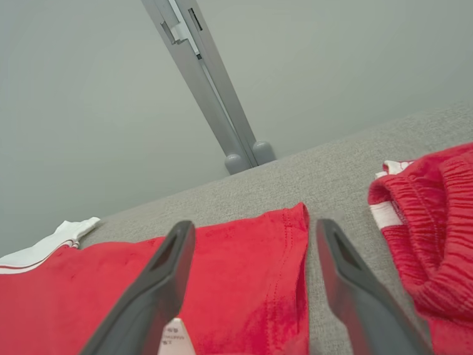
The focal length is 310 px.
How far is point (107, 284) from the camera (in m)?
0.24
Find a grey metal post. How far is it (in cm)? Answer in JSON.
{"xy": [201, 74], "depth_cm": 46.9}
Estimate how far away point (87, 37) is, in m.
0.41
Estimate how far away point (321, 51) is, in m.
0.44
